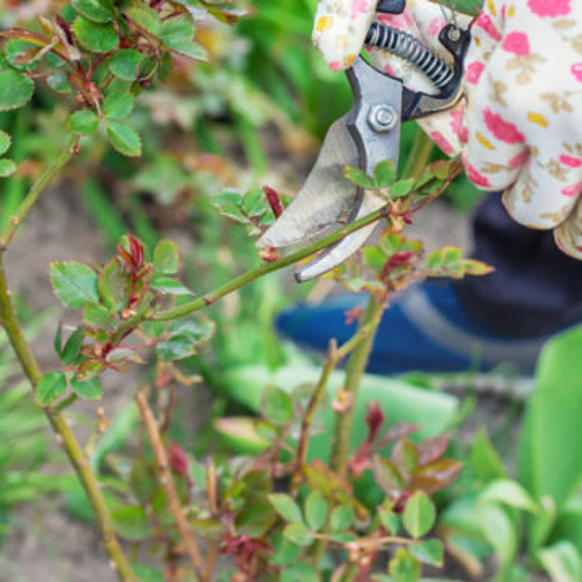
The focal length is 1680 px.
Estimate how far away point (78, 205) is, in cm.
124.9
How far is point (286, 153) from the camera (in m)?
1.36
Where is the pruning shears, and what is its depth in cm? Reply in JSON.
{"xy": [376, 85], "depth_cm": 65.5}
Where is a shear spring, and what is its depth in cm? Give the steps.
Position in the image: (410, 52)
Edges: (369, 26), (451, 78)
Apparent span = √((451 - 369)² + (78 - 26)²) = 97 px
Actual span ≈ 3.7 cm
Depth = focal length · actual span / apparent span = 1680 · 3.7 / 97 = 64.1 cm
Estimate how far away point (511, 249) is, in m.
1.03
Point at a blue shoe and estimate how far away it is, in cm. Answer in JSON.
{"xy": [434, 338], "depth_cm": 109.9}
